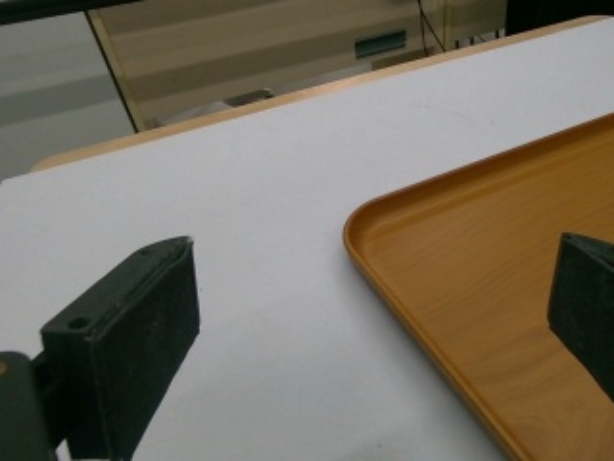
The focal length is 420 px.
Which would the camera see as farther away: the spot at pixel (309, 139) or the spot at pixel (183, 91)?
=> the spot at pixel (183, 91)
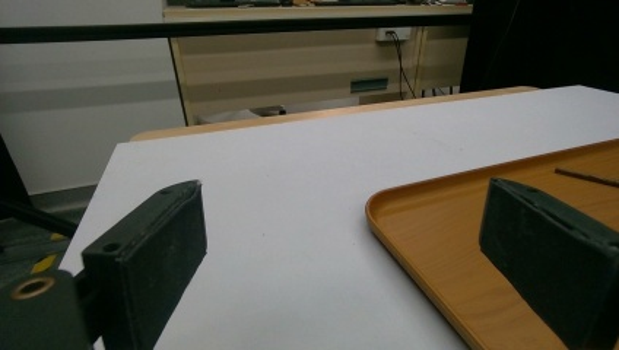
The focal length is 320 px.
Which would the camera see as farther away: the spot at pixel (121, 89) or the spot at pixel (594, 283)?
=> the spot at pixel (121, 89)
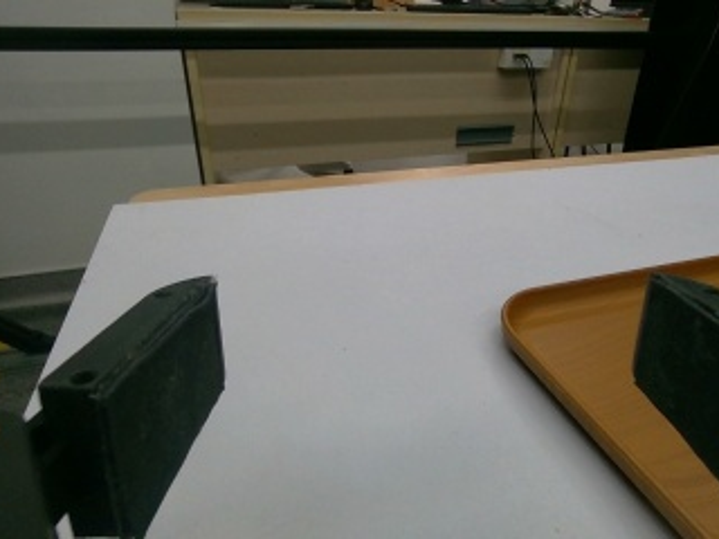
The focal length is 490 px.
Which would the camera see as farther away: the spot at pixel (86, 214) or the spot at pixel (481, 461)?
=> the spot at pixel (86, 214)
